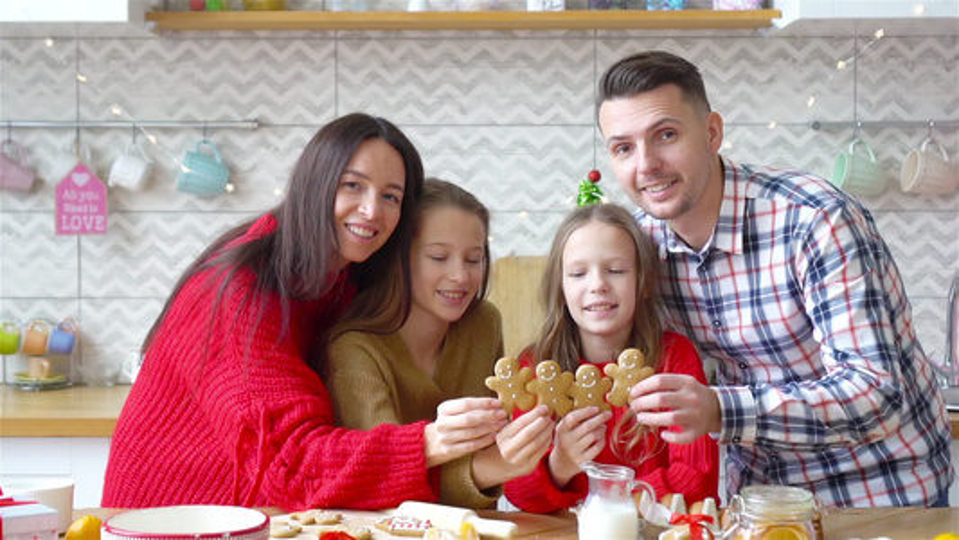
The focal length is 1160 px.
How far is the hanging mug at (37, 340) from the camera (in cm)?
330.3
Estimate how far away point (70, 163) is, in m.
3.389
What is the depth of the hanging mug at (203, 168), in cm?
332.0
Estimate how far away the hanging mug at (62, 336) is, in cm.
332.2
